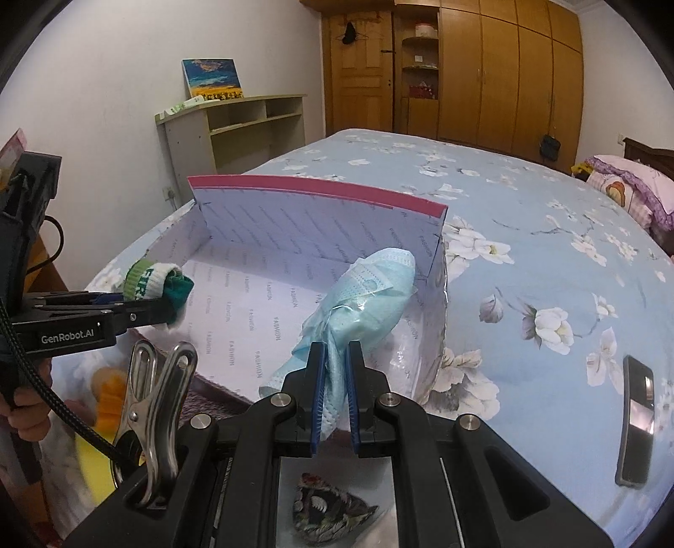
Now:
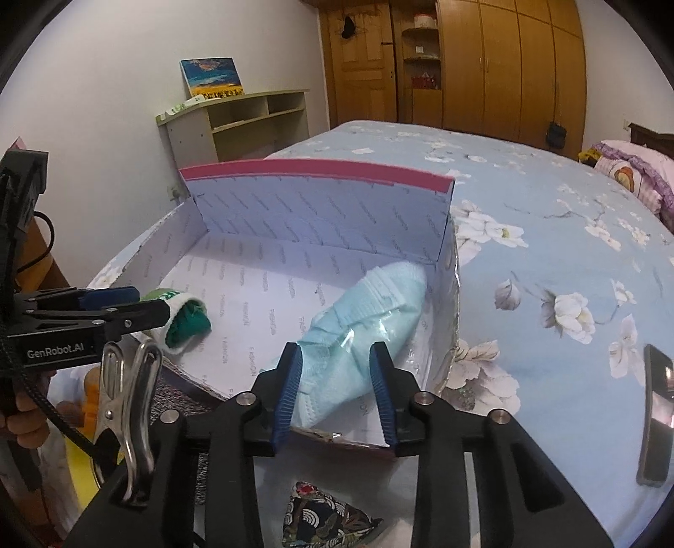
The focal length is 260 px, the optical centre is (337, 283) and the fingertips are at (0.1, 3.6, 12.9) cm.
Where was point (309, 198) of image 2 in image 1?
[313, 215]
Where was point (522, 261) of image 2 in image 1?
[507, 277]
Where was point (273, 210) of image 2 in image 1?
[278, 224]
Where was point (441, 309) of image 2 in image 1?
[430, 321]
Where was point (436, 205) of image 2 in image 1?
[429, 228]
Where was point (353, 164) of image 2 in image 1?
[357, 187]
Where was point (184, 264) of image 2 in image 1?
[188, 269]
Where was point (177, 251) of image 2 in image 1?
[182, 256]
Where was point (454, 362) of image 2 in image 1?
[441, 368]
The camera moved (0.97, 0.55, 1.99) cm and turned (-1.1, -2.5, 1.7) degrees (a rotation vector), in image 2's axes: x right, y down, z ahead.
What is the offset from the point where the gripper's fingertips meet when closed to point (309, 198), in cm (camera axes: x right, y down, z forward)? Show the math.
In image 1: (313, 215)
Lens distortion: small
With the camera's turn undone = (313, 215) rotated by (1.1, 2.5, -1.7) degrees = (322, 210)
Parallax in x = 322 - 309 = 13 px
Pixels from centre = 322 - 337 = -15 px
Depth = (focal length * move right - pixels from centre * move ahead) / parallax = (260 * 0.97 - (-15) * 1.99) / 13 = (252.2 - (-29.85)) / 13 = 282.05 / 13 = 21.7 cm
Right of the camera ~ -2.4 cm
Down from the camera ~ -7.4 cm
Offset = (right, down, depth) - fingertips = (-2.4, -7.4, 21.7) - (0.1, 3.6, 12.9) = (-2.5, -11.0, 8.8) cm
Would the fingertips close on that exact spot? no
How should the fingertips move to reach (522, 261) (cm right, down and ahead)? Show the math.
In image 1: (507, 277)
Lens distortion: too large to triangulate
Estimated depth ~ 20.8 cm
Right of the camera ~ 18.2 cm
Down from the camera ~ -2.1 cm
Offset = (right, down, depth) - fingertips = (18.2, -2.1, 20.8) - (0.1, 3.6, 12.9) = (18.1, -5.7, 7.9) cm
Would the fingertips close on that exact spot? no
